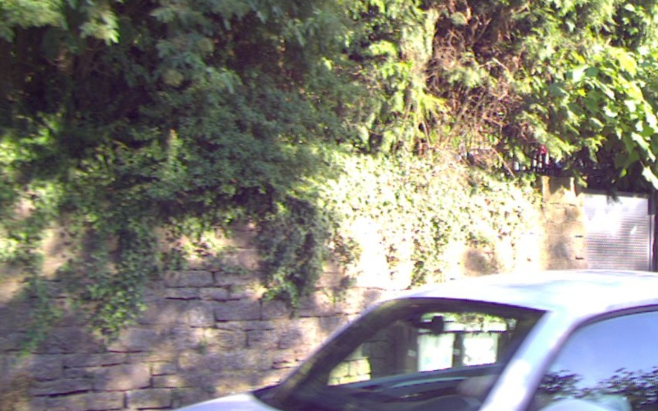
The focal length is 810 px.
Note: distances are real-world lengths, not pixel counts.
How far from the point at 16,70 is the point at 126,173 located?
1.20m

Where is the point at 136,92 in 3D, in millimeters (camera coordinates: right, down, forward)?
(-1599, -909, 7023)

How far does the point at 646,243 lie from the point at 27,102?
701 cm

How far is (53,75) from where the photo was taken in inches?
248

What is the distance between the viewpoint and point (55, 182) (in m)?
6.01

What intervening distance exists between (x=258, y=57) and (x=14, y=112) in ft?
6.06

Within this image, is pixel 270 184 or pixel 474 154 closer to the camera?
pixel 270 184

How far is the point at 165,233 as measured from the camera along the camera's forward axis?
250 inches

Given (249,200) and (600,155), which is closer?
(249,200)

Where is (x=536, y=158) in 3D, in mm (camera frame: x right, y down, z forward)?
(2632, -569, 10046)

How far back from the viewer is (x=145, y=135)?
20.1 feet

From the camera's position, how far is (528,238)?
8.24 metres

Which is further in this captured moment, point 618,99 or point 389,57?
point 618,99

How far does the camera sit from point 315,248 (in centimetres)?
675

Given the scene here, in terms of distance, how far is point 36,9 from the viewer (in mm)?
4980

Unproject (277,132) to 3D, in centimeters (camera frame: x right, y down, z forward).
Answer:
(-40, -56, 659)

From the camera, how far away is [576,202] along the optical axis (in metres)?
9.02

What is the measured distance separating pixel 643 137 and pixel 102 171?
5.70m

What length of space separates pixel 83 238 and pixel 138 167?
650 mm

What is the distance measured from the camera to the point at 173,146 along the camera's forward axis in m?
6.01

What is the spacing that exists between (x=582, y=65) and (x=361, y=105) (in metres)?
2.14

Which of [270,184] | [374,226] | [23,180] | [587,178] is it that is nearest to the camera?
[23,180]

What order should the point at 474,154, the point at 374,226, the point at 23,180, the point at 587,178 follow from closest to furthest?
the point at 23,180
the point at 374,226
the point at 474,154
the point at 587,178
